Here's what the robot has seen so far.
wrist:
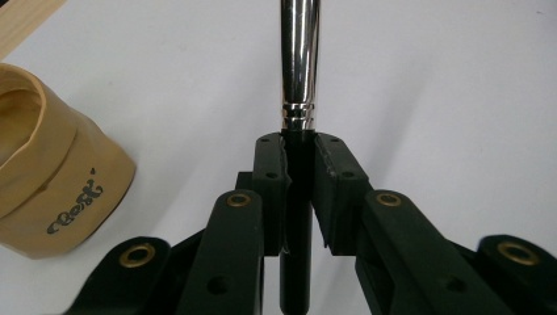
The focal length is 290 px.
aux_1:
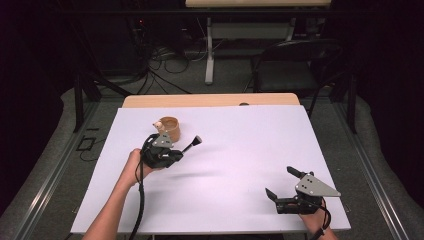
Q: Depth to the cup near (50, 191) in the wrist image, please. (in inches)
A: 5
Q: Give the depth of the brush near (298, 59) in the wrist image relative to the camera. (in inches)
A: 3
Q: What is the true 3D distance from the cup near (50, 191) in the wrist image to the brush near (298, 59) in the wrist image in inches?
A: 5
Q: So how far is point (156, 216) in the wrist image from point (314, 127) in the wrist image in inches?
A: 5
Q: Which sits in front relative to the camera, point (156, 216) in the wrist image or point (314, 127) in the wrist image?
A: point (314, 127) in the wrist image
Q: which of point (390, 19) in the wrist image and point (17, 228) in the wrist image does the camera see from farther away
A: point (390, 19) in the wrist image
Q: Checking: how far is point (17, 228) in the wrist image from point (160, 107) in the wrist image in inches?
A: 4
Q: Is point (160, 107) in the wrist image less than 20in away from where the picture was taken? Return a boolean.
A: true
